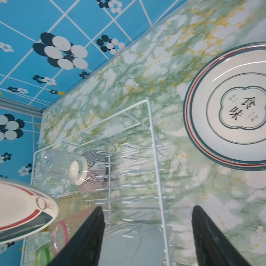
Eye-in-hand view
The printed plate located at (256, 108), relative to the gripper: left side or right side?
Right, as far as I can tell.
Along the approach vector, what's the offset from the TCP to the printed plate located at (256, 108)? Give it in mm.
Something like 166 mm.
